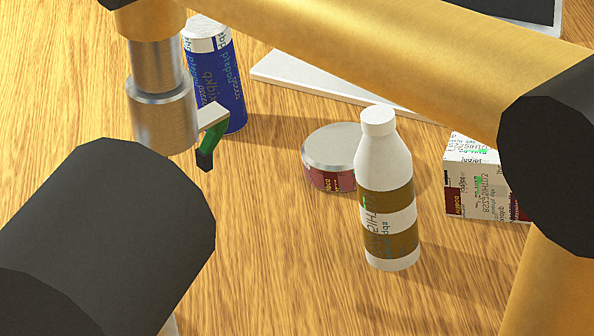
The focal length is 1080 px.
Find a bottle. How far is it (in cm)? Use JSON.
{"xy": [386, 192], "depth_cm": 94.7}
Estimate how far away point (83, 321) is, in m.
0.44
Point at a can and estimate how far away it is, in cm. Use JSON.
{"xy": [214, 68], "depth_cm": 116.0}
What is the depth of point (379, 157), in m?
0.93
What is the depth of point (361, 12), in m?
0.56
